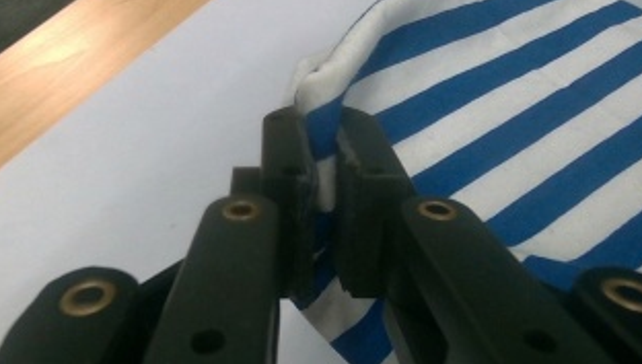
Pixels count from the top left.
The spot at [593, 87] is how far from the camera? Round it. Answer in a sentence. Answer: The distance from the camera to the spot at [593, 87] is 0.12 metres.
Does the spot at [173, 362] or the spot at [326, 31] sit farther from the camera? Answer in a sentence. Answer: Of the spot at [173, 362] and the spot at [326, 31], the more remote from the camera is the spot at [326, 31].
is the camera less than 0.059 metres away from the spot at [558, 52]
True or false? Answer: false
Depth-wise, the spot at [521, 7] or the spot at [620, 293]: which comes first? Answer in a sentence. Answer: Comparing the spot at [521, 7] with the spot at [620, 293], the nearer to the camera is the spot at [620, 293].
